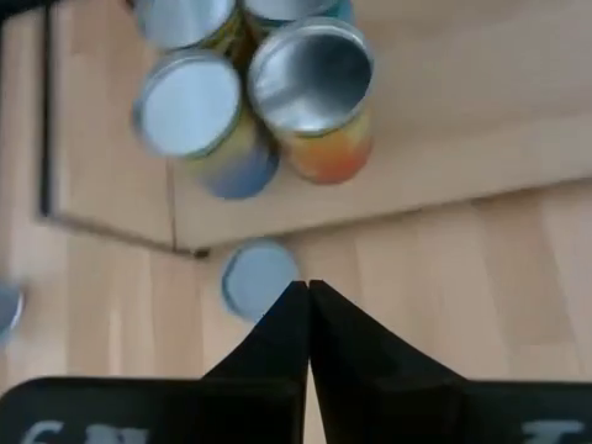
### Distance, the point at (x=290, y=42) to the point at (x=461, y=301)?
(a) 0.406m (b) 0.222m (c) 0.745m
(b) 0.222m

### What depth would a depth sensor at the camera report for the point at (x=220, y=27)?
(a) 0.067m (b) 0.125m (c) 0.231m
(c) 0.231m

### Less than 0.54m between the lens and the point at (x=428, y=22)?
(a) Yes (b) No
(a) Yes

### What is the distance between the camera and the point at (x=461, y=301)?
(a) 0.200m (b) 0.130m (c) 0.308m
(c) 0.308m

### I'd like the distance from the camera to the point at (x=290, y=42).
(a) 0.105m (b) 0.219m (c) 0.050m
(b) 0.219m

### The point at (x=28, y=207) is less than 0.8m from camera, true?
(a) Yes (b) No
(a) Yes

